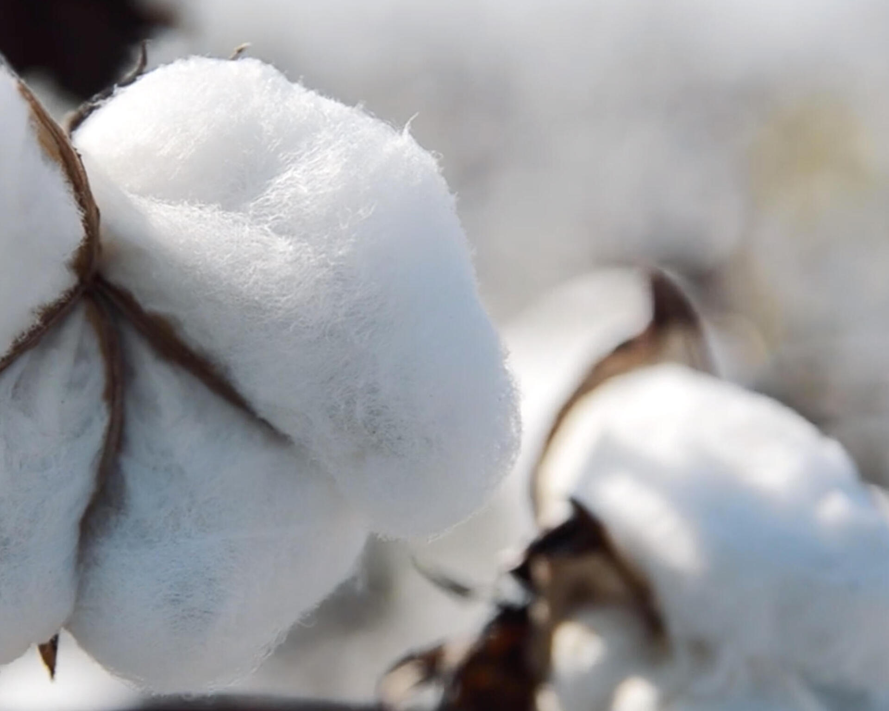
Along the camera's viewing axis, the fluffy cotton lock at pixel 310,278 is 5.9 inches out.
The real-world distance between the fluffy cotton lock at pixel 310,278 and the point at 237,417 is approximately 0.6 inches.
The z-distance from the camera to the point at 237,417 is 6.1 inches.
The point at 266,408 sits 6.1 inches from the camera.
The z-distance from the camera to the point at 7,366 is 5.7 inches.
From where the picture was taken, the point at 391,466 is about 6.0 inches away.
